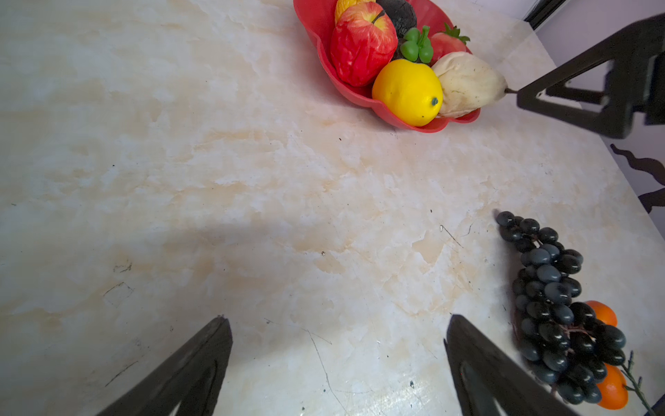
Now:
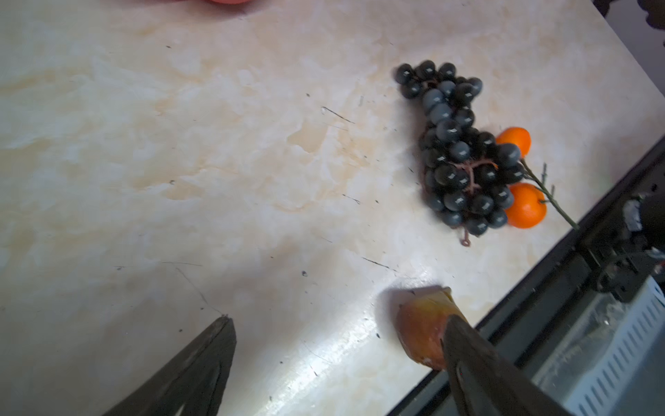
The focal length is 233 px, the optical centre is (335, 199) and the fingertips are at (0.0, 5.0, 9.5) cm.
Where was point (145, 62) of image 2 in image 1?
[323, 145]
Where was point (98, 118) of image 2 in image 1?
[282, 179]
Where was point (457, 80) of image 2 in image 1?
[560, 247]
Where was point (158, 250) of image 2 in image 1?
[301, 315]
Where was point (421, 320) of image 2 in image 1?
out of view
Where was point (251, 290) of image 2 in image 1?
[367, 384]
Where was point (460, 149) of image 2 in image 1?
[565, 313]
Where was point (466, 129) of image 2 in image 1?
[572, 297]
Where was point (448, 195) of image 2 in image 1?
[549, 353]
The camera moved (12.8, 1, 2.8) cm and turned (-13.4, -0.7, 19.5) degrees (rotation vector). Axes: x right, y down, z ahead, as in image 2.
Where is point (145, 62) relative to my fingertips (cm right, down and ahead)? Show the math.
Match in image 1: (323, 145)
Lens distortion: small
Corrected for the turn = (323, 145) rotated by (13.4, 0.7, -19.5) degrees = (296, 92)
Parallax in x = 296 − 145 = 151 px
Pixels from centre = 296 − 335 = -39 px
Depth = (focal length × move right − pixels from centre × move ahead) ÷ parallax = (233 × 12.8 − (-39) × 2.8) ÷ 151 = (2982.4 − (-109.2)) ÷ 151 = 3091.6 ÷ 151 = 20.5 cm
Right of the camera ≈ -16.8 cm
Down from the camera ≈ -11.3 cm
Offset = (right, down, depth) − fingertips = (-16.8, -11.3, 20.5) − (0.0, 5.0, 9.5) = (-16.8, -16.3, 11.0) cm
If I closed now, would that point be between the fingertips? no
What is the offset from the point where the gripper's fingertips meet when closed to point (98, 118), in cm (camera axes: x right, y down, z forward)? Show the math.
Match in image 1: (282, 179)
Lens distortion: small
Corrected for the turn = (282, 179) rotated by (13.4, 0.7, -19.5) degrees = (270, 143)
Parallax in x = 270 − 98 = 172 px
Pixels from centre = 270 − 335 = -65 px
Depth = (focal length × move right − pixels from centre × move ahead) ÷ parallax = (233 × 12.8 − (-65) × 2.8) ÷ 172 = (2982.4 − (-182)) ÷ 172 = 3164.4 ÷ 172 = 18.4 cm
Right of the camera ≈ -18.8 cm
Down from the camera ≈ -6.0 cm
Offset = (right, down, depth) − fingertips = (-18.8, -6.0, 18.4) − (0.0, 5.0, 9.5) = (-18.8, -11.0, 8.9) cm
If I closed now, would that point be between the fingertips? no
